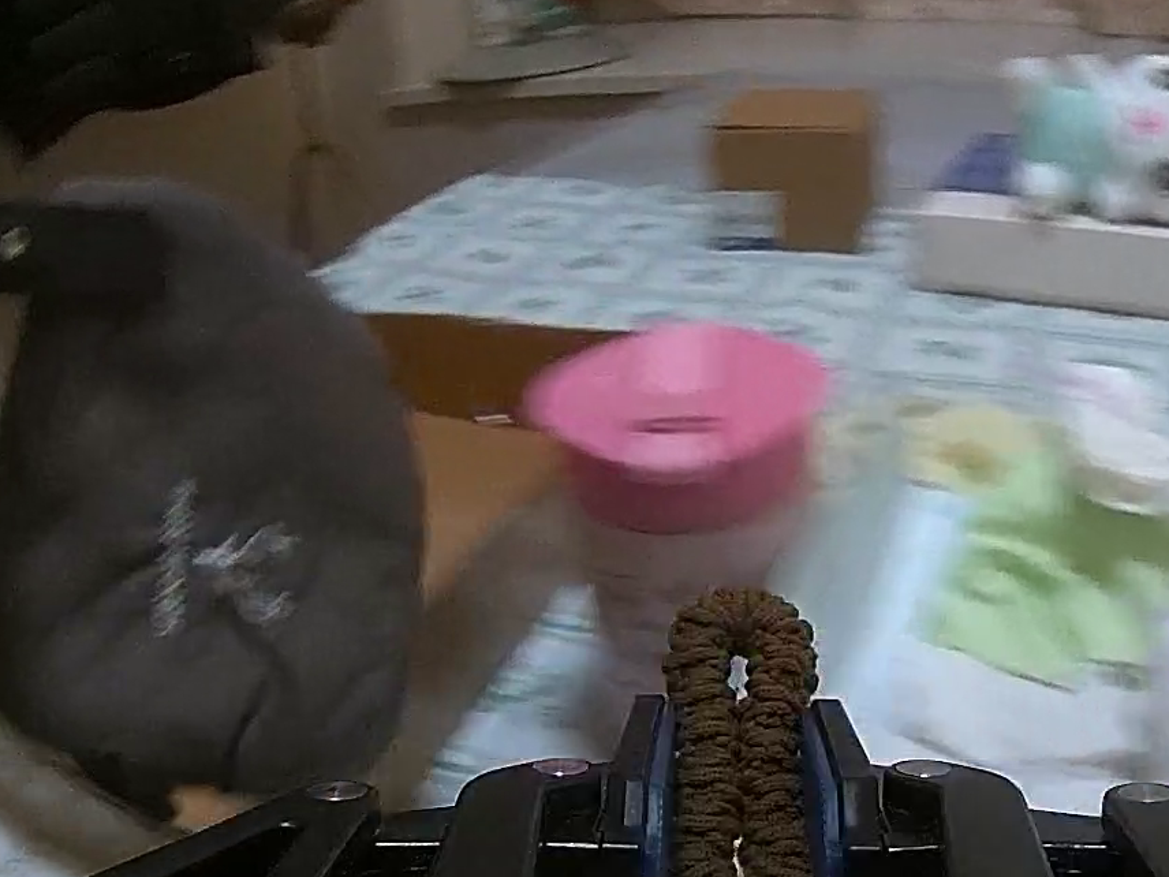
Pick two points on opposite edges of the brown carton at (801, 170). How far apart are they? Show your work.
True size ≈ 12.7 cm
Opposite edges: (712, 170), (873, 170)
Size in pixels = 873 − 712 = 161 px
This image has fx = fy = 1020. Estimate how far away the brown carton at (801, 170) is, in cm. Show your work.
Depth = focal length × true size ÷ size in pixels = 1020 × 12.7 ÷ 161 = 80.5 cm
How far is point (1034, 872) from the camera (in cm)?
7.4
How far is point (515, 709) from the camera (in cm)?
38.6
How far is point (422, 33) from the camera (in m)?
1.863
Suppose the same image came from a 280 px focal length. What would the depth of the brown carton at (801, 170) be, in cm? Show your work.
Depth = focal length × true size ÷ size in pixels = 280 × 12.7 ÷ 161 = 22.1 cm
